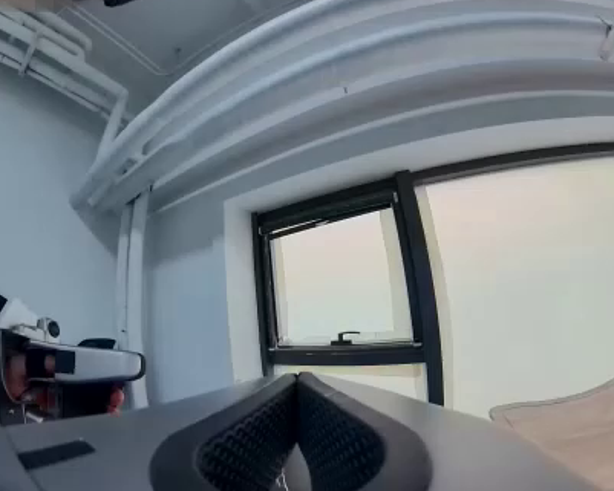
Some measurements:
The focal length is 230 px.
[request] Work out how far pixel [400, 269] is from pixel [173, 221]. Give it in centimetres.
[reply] Around 147.0 centimetres
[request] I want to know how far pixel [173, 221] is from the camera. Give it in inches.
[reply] Around 57.8 inches
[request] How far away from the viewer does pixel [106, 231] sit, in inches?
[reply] Around 57.1 inches
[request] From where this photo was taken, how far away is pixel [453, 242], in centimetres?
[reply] Around 106.3 centimetres
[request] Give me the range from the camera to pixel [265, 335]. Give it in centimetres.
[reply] Around 130.2 centimetres
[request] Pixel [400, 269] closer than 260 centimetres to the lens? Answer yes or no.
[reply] Yes
